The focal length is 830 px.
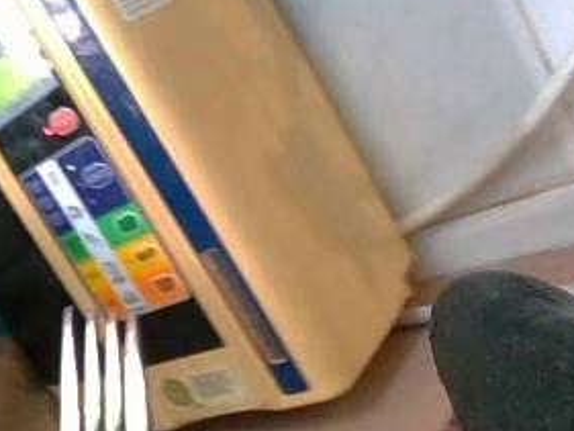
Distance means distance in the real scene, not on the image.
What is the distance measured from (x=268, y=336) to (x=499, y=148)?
0.573 feet

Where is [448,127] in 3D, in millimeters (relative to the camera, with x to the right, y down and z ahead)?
(91, -51, 499)

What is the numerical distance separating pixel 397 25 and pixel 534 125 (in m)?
0.095

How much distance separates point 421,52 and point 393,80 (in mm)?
24

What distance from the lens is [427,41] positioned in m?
0.484

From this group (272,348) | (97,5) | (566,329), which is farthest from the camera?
(272,348)

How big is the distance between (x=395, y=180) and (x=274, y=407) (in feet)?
0.575

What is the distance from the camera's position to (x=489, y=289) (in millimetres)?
96

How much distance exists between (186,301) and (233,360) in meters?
0.040

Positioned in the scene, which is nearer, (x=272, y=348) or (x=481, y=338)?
(x=481, y=338)

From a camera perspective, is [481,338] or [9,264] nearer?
[481,338]

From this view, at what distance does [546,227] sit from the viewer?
1.628 feet

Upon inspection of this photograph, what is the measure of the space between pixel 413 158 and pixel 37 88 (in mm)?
234

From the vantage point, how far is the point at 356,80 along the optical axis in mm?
516

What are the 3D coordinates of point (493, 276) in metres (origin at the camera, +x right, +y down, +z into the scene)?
(0.024, 0.007, 0.100)

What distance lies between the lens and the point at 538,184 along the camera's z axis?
0.488 meters

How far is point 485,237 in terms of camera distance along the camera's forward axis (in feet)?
1.692

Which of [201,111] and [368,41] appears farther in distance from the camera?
[368,41]

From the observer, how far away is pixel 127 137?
395mm

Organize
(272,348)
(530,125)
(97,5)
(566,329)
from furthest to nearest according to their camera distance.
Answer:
1. (530,125)
2. (272,348)
3. (97,5)
4. (566,329)

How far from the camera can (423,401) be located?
0.417 m

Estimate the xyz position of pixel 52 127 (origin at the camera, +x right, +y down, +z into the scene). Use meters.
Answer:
(-0.124, -0.047, 0.415)

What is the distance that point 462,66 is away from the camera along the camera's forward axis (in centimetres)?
48.1
